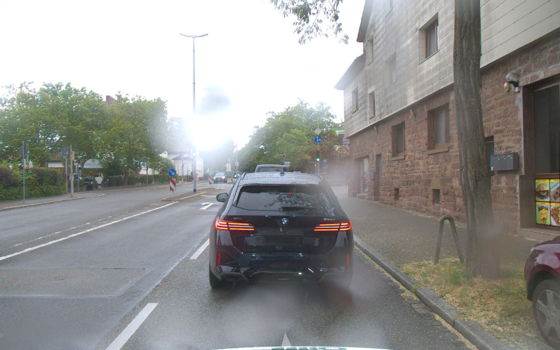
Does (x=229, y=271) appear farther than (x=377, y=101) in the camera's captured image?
No

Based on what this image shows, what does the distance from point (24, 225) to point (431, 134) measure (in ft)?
41.8

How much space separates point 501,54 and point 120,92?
5221cm

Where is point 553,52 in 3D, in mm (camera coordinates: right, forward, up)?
(5086, 8920, 2169)

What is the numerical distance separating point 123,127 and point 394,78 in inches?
1653

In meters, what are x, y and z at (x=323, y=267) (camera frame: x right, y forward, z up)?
(0.44, 5.37, -1.03)

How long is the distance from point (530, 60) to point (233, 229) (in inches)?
296

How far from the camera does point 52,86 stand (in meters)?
55.9

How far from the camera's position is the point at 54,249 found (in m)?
9.07

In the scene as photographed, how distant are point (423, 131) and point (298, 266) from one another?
11.4 meters

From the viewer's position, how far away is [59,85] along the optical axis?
56454 millimetres

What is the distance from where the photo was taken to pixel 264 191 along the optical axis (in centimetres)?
539

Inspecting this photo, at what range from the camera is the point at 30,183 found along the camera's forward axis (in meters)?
29.1

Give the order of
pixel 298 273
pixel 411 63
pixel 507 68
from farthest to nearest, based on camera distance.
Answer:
pixel 411 63
pixel 507 68
pixel 298 273

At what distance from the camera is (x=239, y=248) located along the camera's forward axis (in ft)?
17.9

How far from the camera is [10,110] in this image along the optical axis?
177 feet

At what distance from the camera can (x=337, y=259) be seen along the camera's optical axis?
5477 mm

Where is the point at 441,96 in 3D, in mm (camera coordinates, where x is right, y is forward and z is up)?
(4713, 14152, 2177)

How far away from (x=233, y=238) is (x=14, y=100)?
5701 cm

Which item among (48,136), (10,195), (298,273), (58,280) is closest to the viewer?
(298,273)

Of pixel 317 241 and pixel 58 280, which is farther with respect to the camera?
pixel 58 280

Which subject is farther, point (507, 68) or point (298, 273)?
point (507, 68)

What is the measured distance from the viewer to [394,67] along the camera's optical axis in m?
19.2
